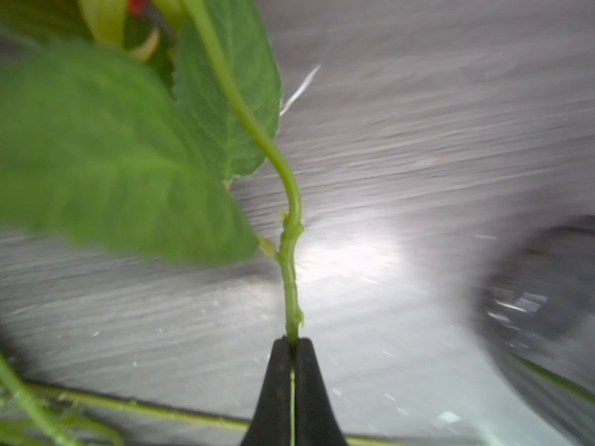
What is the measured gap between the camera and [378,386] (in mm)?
154

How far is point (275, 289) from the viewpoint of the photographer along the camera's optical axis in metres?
0.118

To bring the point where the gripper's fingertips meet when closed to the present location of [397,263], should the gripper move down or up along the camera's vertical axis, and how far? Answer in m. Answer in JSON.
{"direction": "up", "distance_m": 0.029}

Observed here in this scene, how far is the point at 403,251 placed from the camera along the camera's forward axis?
0.401 ft

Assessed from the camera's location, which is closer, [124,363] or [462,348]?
[124,363]

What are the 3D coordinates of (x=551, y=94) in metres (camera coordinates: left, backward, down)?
(-0.108, -0.107, -0.051)

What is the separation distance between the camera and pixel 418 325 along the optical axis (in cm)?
14.2

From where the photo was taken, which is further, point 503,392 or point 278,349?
point 503,392

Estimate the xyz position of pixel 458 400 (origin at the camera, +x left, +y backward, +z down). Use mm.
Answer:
(-106, -172, 110)

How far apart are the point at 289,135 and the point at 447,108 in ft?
0.214

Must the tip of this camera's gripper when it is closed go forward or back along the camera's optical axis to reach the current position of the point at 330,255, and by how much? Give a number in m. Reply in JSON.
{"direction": "forward", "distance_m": 0.020}

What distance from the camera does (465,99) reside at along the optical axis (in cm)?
10.2

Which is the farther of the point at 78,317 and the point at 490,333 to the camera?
the point at 490,333

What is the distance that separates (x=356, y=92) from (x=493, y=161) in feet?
0.235

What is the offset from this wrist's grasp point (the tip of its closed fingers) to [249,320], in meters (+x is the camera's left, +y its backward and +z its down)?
(0.020, -0.026, -0.004)

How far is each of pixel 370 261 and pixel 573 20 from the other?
0.392 ft

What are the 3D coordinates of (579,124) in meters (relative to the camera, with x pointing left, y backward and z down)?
(-0.127, -0.114, -0.042)

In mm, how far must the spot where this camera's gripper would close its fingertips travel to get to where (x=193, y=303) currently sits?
49

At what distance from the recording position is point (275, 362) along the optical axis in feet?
0.262

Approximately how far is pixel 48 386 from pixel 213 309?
0.084 m

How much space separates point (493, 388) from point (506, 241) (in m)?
0.107

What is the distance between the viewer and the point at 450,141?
0.350ft

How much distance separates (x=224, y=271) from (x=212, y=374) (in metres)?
0.057

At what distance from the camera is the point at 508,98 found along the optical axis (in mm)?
105

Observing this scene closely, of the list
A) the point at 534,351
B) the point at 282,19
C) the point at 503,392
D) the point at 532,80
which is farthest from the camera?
the point at 503,392

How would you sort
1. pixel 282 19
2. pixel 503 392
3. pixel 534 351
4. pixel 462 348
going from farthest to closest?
pixel 503 392, pixel 462 348, pixel 534 351, pixel 282 19

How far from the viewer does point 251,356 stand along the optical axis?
12.9 cm
